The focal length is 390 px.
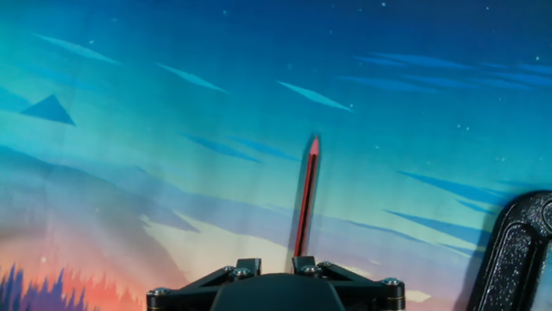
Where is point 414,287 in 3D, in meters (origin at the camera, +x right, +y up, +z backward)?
(0.115, -0.107, -0.333)

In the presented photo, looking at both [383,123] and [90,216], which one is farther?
[383,123]

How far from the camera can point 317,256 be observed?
1.065ft

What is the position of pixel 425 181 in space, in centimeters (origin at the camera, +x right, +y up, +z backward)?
(12.5, -1.8, -33.4)

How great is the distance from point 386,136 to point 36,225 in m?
0.287

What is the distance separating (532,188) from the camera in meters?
0.344

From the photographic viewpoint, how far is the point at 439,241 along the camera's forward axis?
0.336m

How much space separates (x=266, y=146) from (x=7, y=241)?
21.2cm

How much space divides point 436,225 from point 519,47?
172mm

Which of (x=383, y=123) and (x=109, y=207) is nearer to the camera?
(x=109, y=207)

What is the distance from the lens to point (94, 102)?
30.4cm

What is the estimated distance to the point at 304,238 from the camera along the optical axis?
32.3cm

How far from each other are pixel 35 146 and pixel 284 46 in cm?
20.9

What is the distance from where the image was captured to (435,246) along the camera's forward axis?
335 mm

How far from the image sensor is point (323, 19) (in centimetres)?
32.4

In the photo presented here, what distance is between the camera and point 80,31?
0.995 feet

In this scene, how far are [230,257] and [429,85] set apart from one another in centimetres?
22.1

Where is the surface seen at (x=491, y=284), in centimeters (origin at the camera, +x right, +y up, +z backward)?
(17.9, -10.4, -33.1)

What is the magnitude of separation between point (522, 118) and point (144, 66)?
0.324 m

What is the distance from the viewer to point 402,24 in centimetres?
33.1

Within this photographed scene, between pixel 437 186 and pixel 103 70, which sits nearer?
pixel 103 70
